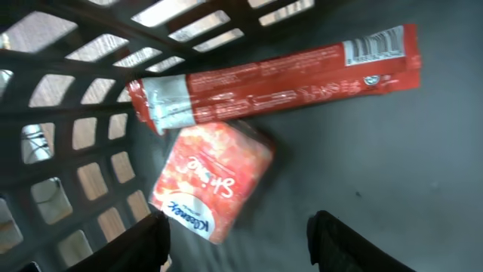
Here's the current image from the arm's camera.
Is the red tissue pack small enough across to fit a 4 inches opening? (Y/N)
Y
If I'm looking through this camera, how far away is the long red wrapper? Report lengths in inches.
5.0 inches
